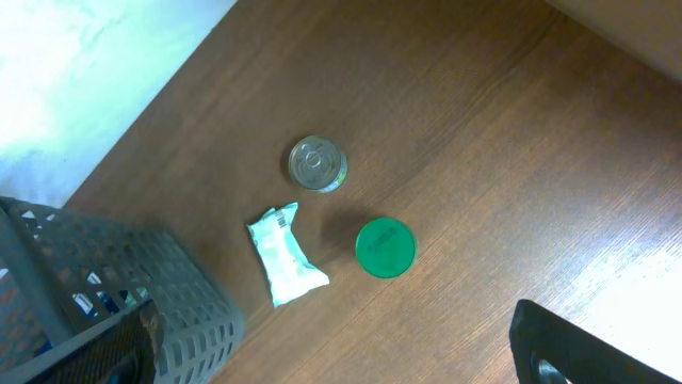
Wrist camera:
The pale mint packet at (294, 276) and the green-lidded jar at (387, 240) sit about 14.6cm from each other.
The real-world width of the green-lidded jar at (387, 240) is close to 6.5cm.
The camera is separated from the green-lidded jar at (387, 240) by 37.5cm.
